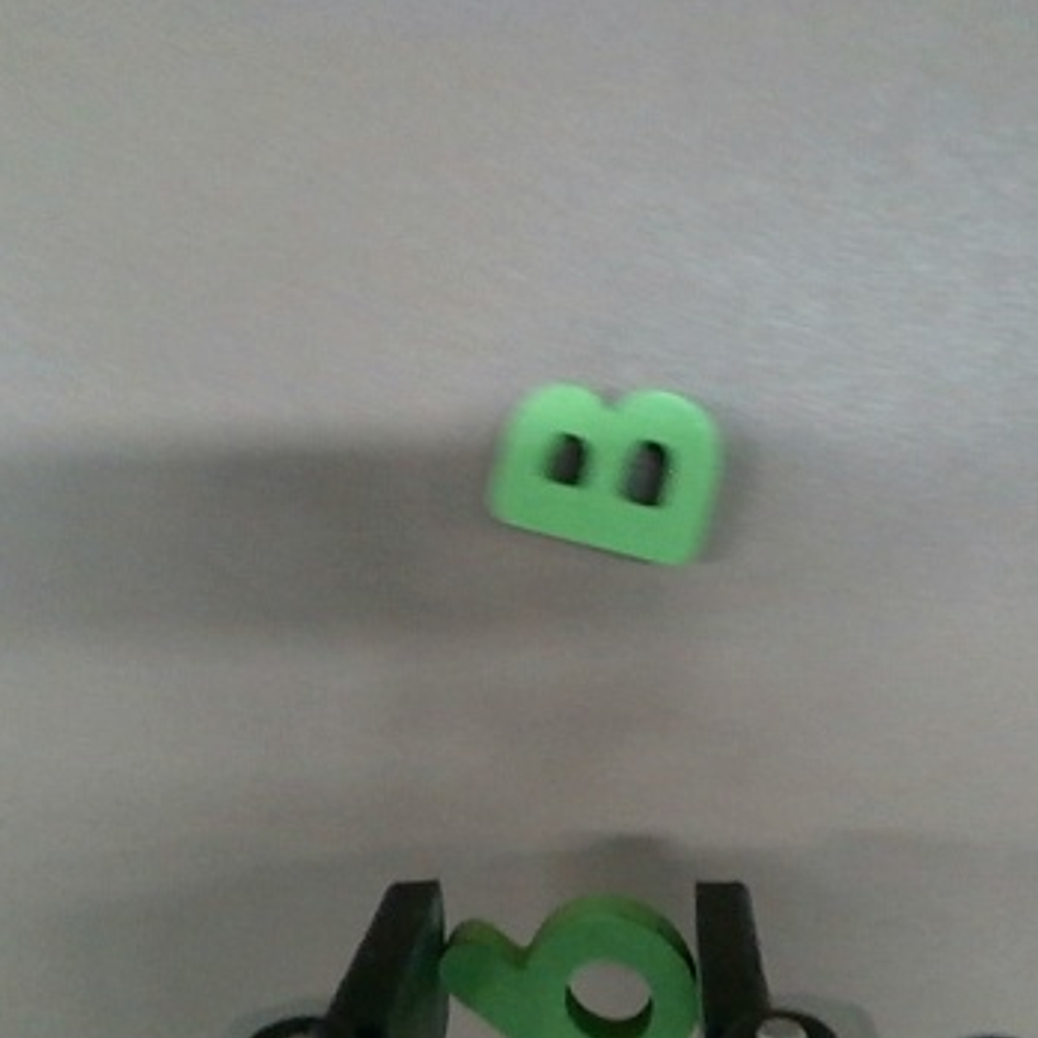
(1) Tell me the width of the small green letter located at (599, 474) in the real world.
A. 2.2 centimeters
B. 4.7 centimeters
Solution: A
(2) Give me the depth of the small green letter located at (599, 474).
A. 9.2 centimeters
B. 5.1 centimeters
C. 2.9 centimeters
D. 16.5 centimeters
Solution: D
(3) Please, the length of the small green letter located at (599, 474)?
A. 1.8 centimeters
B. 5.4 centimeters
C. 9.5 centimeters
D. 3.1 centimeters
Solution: D
